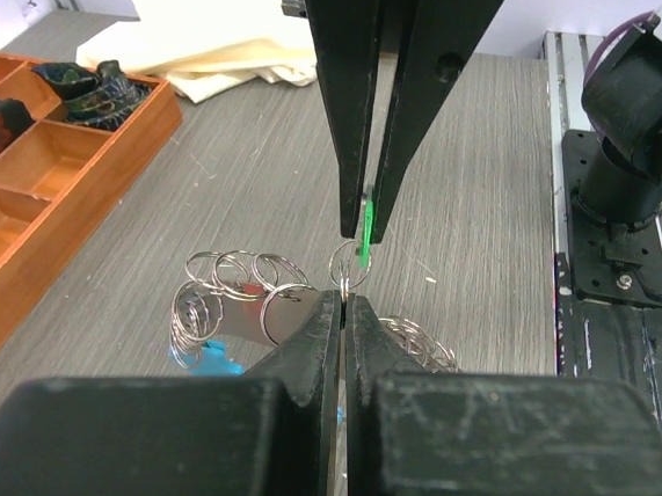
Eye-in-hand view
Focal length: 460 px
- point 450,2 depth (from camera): 4.4 inches
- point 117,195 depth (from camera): 17.0 inches
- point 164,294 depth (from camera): 14.5 inches
